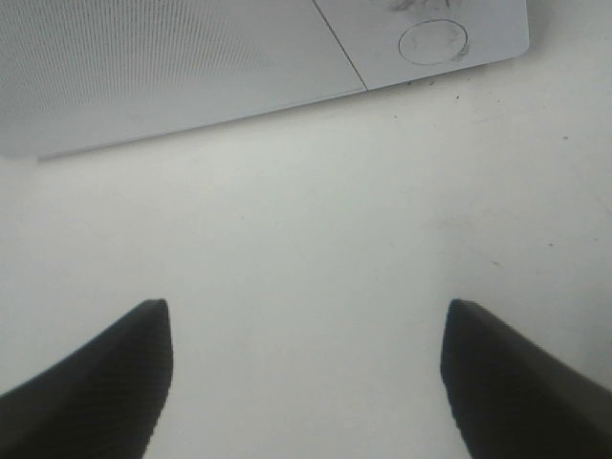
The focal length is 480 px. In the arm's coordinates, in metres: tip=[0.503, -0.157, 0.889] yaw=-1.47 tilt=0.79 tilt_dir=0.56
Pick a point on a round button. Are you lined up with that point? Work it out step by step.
Round button: at (434, 42)
Going straight down, the gripper lands at: (421, 355)
Gap right in the image ≈ 0.028 m
Gap up in the image ≈ 0.158 m
Image right, in the arm's axes = (cos(yaw), sin(yaw)) = (cos(-1.47), sin(-1.47)) = (0.101, -0.995)
Image up, in the arm's axes = (-sin(yaw), cos(yaw)) = (0.995, 0.101)
Move = gap right · image right + gap up · image up = 0.028 · (0.101, -0.995) + 0.158 · (0.995, 0.101) = (0.160, -0.012) m
Target = tip + move = (0.503, -0.157) + (0.160, -0.012) = (0.663, -0.169) m
Length of the move = √(0.160² + (-0.012)²) = 0.160 m
Lined up (within 0.02 m)? 0.160 ≥ 0.02, so no
